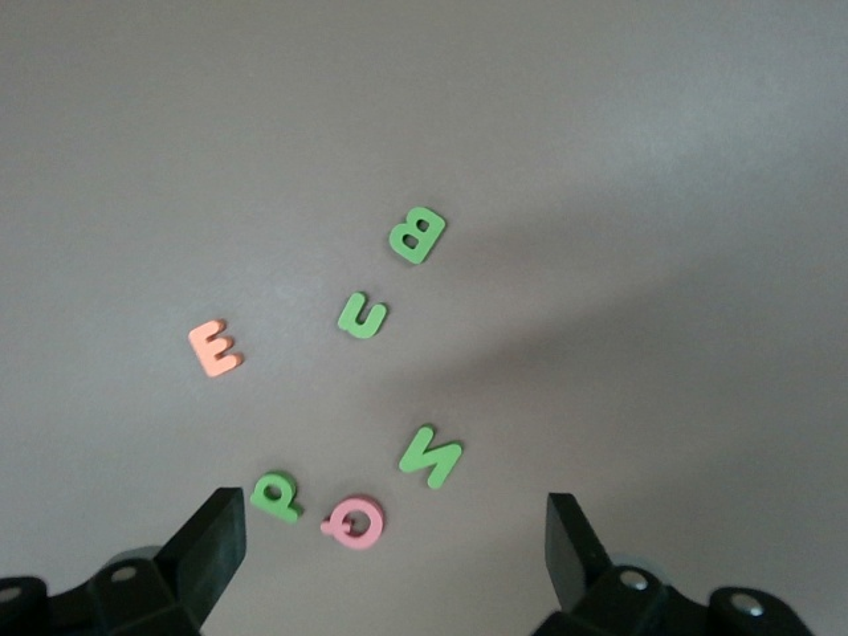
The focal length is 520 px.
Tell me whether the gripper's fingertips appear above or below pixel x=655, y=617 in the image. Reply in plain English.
The gripper's fingertips appear above pixel x=655, y=617 in the image.
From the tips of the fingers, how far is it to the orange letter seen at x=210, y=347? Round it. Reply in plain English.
Around 20 centimeters, I'd say.
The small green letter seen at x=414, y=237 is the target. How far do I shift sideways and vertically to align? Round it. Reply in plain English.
0 centimeters to the right and 10 centimeters up, roughly.
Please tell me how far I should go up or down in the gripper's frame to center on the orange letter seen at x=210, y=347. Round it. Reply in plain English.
The up/down move of the end effector in its own frame that lines it up with the orange letter seen at x=210, y=347 is 3 centimeters up.
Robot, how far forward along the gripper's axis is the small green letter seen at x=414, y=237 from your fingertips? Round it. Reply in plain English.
15 centimeters or so.
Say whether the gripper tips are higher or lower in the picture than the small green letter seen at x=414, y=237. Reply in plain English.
In the picture, the gripper tips appear lower than the small green letter seen at x=414, y=237.
